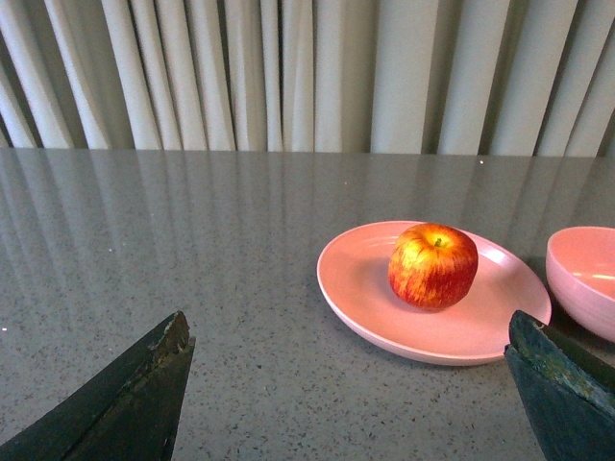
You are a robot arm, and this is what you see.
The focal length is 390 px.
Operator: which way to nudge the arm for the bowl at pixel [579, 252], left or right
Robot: I'm going with right.
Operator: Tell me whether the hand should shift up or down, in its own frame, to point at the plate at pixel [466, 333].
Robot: It's down in the gripper's frame.
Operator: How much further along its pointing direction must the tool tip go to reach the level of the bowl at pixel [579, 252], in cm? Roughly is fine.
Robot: The bowl at pixel [579, 252]: 23 centimeters.
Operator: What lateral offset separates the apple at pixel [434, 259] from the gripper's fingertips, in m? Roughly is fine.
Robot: For the apple at pixel [434, 259]: 0.09 meters right.
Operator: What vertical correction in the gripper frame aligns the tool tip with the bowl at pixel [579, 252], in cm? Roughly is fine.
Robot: Move 12 centimeters down.
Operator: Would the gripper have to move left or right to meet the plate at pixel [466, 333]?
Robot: Right, judging by the image.
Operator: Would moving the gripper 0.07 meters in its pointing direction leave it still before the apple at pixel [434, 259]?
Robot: yep
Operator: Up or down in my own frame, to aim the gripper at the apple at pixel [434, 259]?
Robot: Move down.
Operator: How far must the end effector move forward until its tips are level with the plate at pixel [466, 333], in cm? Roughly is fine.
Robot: 15 centimeters.
